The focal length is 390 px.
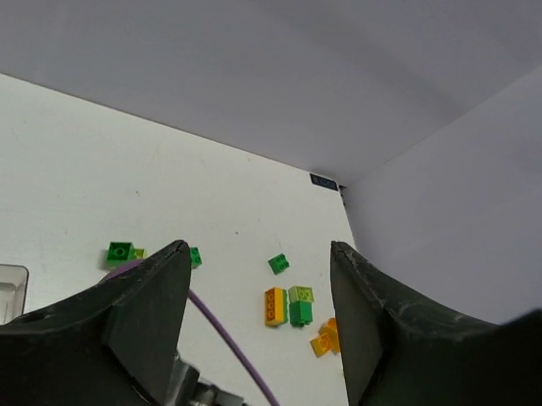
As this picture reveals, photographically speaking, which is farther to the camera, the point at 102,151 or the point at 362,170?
the point at 362,170

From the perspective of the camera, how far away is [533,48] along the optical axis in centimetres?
75.8

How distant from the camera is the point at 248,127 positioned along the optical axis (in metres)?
0.83

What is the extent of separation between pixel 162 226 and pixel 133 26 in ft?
1.04

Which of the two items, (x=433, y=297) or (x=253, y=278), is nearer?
(x=253, y=278)

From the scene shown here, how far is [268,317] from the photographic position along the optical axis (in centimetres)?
70.7

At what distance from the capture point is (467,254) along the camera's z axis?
33.66 inches

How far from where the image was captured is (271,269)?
782 mm

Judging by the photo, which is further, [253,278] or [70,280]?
[253,278]

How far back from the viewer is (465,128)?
909mm

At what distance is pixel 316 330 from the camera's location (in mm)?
781

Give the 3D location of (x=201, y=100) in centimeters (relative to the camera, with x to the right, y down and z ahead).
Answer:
(-13.2, -19.5, 73.1)

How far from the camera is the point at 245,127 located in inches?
32.56

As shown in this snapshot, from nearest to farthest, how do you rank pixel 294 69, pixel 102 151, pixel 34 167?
1. pixel 34 167
2. pixel 102 151
3. pixel 294 69

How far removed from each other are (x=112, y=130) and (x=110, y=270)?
0.856ft

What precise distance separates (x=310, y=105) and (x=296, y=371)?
52.2 centimetres

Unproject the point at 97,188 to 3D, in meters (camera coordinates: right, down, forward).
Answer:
(-0.278, -0.023, 0.616)

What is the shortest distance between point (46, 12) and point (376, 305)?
24.60 inches

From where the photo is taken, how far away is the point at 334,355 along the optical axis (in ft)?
2.57

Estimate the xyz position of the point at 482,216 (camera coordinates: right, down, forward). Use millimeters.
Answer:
(469, 31, 844)

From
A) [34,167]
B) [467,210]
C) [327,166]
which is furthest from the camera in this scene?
[327,166]

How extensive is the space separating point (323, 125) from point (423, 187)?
0.31 metres

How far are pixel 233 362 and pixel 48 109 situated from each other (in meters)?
0.51
